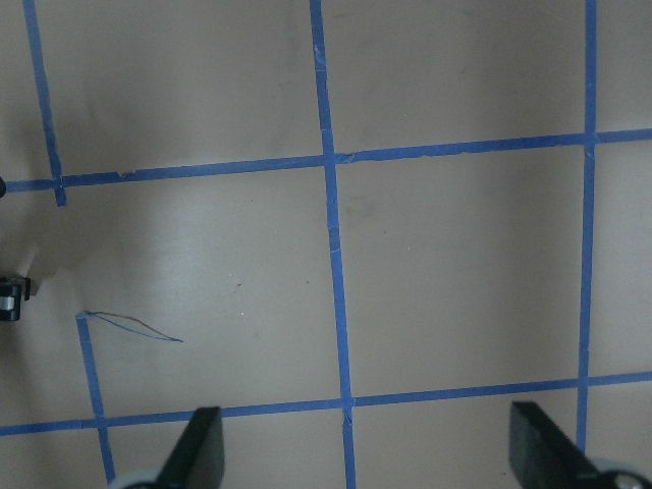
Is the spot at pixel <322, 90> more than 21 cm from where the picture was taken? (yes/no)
Yes
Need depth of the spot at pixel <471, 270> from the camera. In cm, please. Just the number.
45.0
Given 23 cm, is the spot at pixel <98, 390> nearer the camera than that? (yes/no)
No
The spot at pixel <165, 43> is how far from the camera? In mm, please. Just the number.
405
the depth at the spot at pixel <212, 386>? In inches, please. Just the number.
18.3
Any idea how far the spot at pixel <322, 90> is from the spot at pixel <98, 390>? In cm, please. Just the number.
35.9
